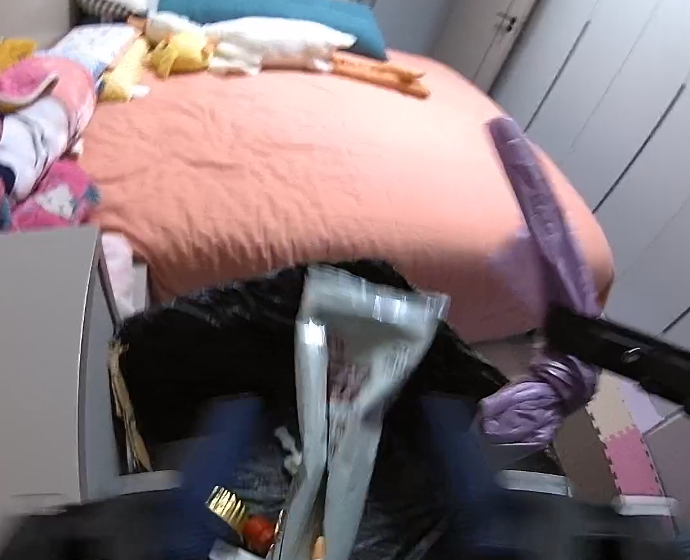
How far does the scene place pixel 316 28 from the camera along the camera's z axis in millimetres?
1298

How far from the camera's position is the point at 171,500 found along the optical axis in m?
0.069

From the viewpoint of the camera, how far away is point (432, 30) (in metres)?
3.477

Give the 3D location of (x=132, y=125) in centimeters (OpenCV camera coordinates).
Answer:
(-52.6, -39.7, 84.0)

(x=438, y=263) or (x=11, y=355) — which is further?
(x=438, y=263)

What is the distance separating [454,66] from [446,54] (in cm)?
22.8

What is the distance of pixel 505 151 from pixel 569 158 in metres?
2.170

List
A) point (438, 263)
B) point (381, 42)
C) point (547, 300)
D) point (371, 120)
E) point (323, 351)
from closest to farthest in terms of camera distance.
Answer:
point (323, 351) → point (547, 300) → point (438, 263) → point (371, 120) → point (381, 42)

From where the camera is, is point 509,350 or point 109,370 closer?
point 109,370

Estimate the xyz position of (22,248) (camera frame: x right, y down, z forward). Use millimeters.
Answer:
(-246, -31, 230)

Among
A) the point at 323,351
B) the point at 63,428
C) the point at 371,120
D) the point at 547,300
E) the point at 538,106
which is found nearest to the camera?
the point at 323,351

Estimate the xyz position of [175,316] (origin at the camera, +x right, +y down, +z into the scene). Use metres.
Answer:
(-0.159, 0.032, 0.348)

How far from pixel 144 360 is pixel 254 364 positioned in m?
0.142

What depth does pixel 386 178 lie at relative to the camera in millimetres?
970

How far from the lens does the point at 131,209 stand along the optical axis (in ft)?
2.152

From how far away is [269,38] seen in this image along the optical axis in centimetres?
120.8

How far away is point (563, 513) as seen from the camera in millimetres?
60

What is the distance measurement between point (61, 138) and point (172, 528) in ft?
2.555

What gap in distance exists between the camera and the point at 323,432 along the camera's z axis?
10.4 cm

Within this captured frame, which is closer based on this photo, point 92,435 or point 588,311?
point 588,311

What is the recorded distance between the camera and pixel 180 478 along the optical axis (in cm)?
7.7

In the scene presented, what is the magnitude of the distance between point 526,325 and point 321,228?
830 millimetres

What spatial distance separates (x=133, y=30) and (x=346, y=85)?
0.836m
